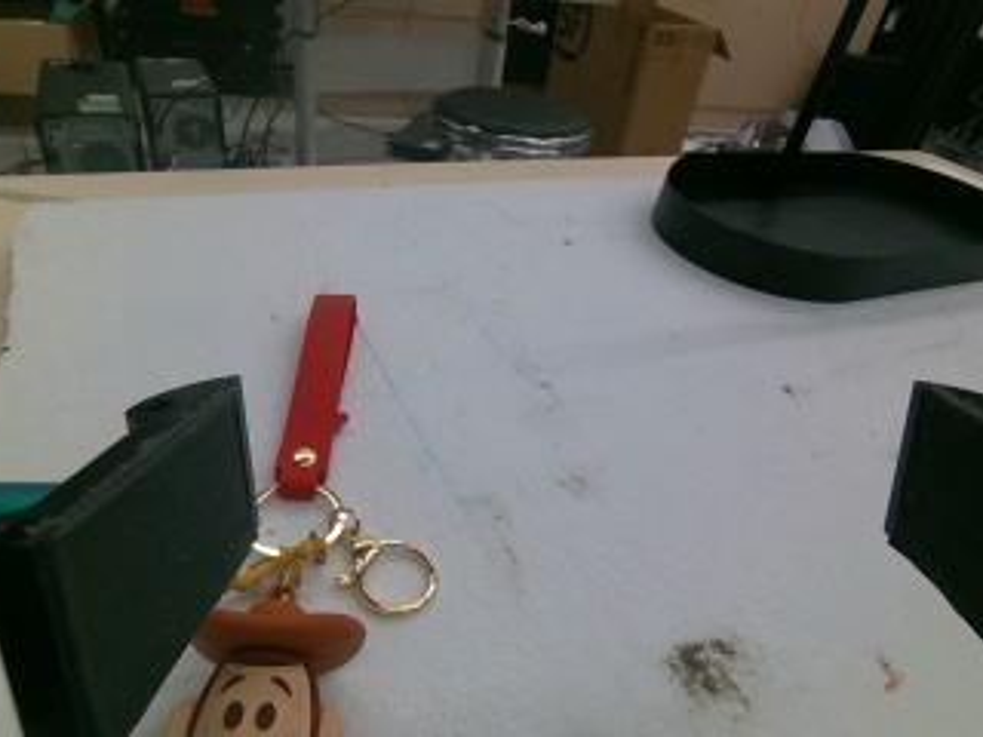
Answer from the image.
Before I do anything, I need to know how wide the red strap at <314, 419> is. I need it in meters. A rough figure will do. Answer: approximately 0.02 meters
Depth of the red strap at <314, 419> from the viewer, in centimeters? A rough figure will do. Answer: approximately 23 centimeters
